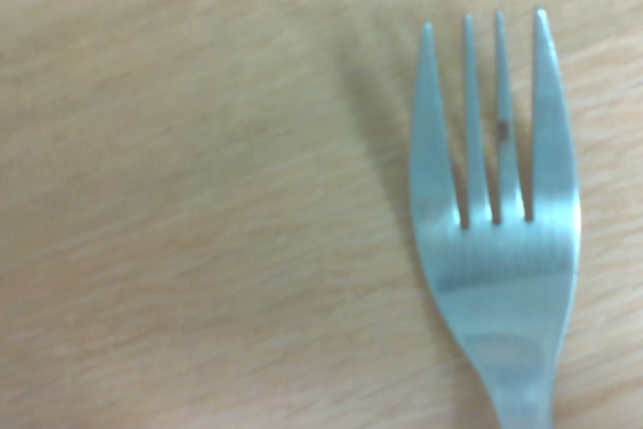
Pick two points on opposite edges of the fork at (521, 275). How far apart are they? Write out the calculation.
Actual span: about 2.5 cm
Opposite edges: (429, 285), (576, 270)
Span in the image = sqrt((576 - 429)^2 + (285 - 270)^2) = 148 px
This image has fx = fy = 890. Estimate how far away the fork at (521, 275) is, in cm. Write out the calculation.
Depth = focal length * actual span / span in the image = 890 * 2.5 / 148 = 15.0 cm
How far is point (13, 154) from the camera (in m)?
0.156
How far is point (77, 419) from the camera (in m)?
0.154
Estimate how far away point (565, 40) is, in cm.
15.5
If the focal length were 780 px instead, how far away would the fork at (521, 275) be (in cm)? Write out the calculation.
Depth = focal length * actual span / span in the image = 780 * 2.5 / 148 = 13.2 cm
